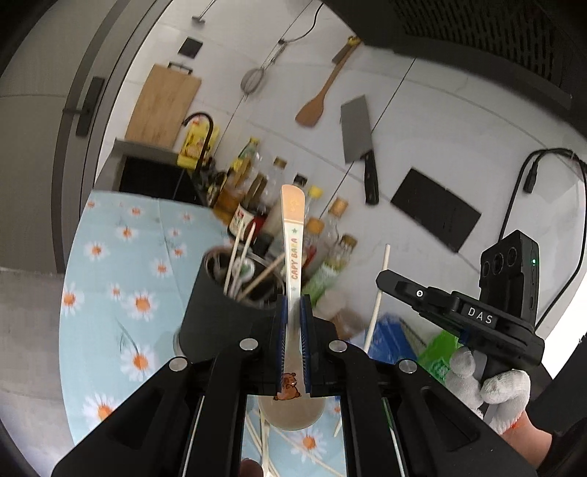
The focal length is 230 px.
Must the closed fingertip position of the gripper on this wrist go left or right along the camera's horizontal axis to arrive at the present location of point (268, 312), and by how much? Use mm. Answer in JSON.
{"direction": "left", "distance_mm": 27}

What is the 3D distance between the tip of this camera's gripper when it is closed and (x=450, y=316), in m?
0.115

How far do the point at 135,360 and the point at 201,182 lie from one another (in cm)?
78.9

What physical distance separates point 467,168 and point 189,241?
2.079 feet

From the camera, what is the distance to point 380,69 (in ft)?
1.452

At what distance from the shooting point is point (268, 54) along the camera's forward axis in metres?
0.827

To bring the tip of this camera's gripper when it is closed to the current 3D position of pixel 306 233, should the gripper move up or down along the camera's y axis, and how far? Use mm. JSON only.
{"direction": "up", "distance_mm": 60}

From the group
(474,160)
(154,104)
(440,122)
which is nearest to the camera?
(474,160)

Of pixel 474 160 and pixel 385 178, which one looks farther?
pixel 385 178

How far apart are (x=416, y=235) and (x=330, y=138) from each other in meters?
0.341

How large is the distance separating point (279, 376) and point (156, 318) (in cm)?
32.2

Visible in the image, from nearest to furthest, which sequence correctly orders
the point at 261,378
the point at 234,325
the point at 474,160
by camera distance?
the point at 261,378 < the point at 234,325 < the point at 474,160

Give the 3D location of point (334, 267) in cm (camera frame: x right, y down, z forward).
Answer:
(8.1, 4.5, 46.4)

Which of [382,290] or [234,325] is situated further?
[234,325]

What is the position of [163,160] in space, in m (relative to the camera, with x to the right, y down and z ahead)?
(-0.606, -0.391, 0.866)

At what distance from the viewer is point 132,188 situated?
2.674 feet

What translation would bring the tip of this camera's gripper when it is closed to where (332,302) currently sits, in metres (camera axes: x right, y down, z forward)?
(0.073, 0.078, 0.304)

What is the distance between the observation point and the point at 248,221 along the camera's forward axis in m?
0.606

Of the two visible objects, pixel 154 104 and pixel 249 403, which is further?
pixel 154 104

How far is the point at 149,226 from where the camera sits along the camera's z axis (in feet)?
1.547

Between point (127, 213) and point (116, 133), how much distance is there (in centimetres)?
61.6

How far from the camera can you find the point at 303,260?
1.567 ft

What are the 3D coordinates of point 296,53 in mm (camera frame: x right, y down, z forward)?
(7, -794, 689)

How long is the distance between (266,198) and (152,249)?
32.3 centimetres

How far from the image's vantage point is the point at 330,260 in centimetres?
46.4

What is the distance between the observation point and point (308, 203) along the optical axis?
0.521 metres

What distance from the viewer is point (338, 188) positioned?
0.532 m
